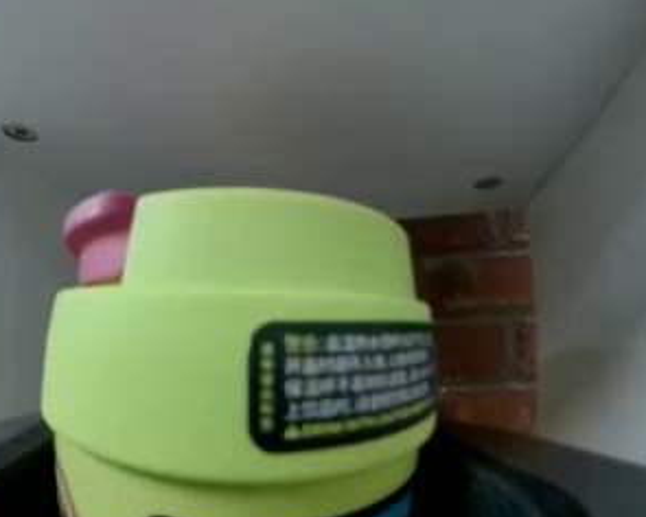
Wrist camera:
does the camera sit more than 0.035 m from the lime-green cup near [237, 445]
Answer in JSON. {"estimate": true}
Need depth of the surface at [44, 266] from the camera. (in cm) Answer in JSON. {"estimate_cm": 13.6}
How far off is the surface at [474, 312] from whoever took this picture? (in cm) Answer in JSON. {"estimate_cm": 29.7}
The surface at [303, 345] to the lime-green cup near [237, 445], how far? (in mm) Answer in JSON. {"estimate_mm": 23}
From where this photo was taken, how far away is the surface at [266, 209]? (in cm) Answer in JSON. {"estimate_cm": 7.0}
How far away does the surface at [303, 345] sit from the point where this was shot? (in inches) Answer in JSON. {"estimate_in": 2.5}
